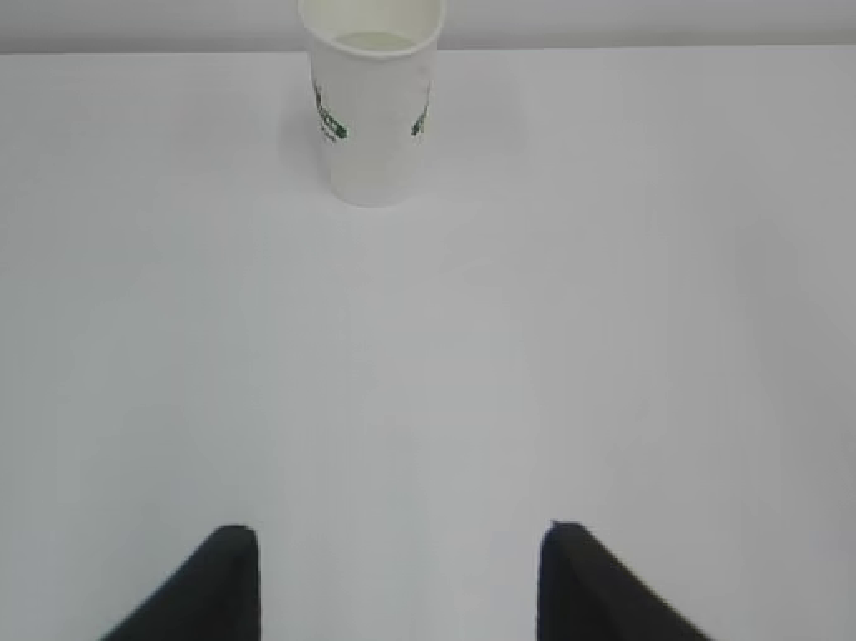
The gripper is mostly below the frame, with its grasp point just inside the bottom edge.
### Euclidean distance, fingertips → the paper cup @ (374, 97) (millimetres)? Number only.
375

